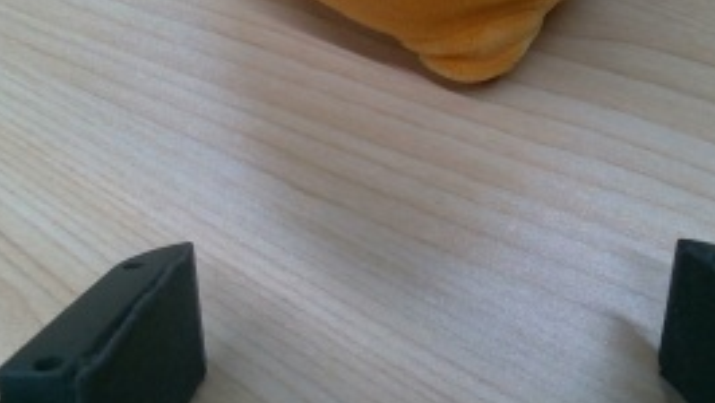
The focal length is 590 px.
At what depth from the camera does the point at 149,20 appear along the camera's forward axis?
150 mm

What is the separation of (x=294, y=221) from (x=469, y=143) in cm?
4.1

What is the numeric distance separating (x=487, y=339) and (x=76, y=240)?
0.082m

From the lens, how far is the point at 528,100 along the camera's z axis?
132mm

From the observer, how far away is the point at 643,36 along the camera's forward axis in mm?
142

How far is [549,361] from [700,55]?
8.8 centimetres

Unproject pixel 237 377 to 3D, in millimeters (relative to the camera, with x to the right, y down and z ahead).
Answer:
(-21, 31, 102)

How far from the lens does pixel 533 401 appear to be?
0.097 metres

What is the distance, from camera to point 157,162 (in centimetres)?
12.7

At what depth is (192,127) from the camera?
5.18 inches

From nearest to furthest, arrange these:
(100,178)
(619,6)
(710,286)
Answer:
1. (710,286)
2. (100,178)
3. (619,6)

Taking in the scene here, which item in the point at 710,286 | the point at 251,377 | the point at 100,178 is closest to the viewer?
the point at 710,286

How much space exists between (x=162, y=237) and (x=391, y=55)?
6.7 centimetres

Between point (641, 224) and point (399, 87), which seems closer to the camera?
point (641, 224)

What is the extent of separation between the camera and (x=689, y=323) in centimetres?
7.9

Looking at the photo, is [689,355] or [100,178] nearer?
[689,355]

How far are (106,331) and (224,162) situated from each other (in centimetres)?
6.7

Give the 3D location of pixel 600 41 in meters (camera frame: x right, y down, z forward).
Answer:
(0.059, -0.039, 0.141)

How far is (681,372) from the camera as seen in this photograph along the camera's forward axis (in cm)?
8.8

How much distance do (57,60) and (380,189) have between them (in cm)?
8.6

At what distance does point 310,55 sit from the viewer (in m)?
0.142

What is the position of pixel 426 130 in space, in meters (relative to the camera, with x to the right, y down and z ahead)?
(0.015, -0.015, 0.129)
